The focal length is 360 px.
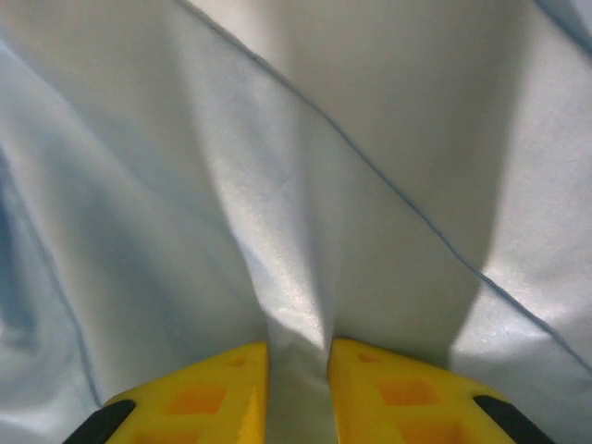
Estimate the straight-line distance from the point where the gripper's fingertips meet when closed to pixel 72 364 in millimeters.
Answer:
60

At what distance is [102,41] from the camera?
0.077m

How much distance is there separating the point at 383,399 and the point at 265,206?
45 millimetres

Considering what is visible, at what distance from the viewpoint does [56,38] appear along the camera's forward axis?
0.079 meters

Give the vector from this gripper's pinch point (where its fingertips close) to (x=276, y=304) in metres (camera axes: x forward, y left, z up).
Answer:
(-0.010, 0.006, 0.016)

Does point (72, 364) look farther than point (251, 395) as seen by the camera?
Yes

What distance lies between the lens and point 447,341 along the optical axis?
7.7cm

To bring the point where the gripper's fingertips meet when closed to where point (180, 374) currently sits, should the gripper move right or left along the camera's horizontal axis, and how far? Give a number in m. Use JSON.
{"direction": "left", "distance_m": 0.025}

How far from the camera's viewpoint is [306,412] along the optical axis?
9.2 cm

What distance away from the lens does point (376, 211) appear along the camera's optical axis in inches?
2.96

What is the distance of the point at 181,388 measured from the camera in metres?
0.069

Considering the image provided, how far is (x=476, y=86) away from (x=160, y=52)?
0.207 feet

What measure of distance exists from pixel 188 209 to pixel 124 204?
1.6cm

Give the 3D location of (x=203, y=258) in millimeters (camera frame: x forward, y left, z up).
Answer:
(86, 23, -9)

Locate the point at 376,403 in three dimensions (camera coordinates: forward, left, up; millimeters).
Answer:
(63, -14, -32)

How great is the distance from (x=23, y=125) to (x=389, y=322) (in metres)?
0.098

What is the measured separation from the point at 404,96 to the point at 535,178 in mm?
28

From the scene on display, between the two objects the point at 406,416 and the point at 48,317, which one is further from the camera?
the point at 48,317

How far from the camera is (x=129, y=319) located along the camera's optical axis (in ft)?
0.292

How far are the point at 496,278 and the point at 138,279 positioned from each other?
0.081 meters

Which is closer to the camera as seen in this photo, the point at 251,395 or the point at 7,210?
the point at 251,395

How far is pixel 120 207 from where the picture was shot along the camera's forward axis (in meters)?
0.086

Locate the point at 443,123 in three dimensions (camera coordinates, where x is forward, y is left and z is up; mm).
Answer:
(68, -28, 19)

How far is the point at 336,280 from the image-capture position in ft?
0.261
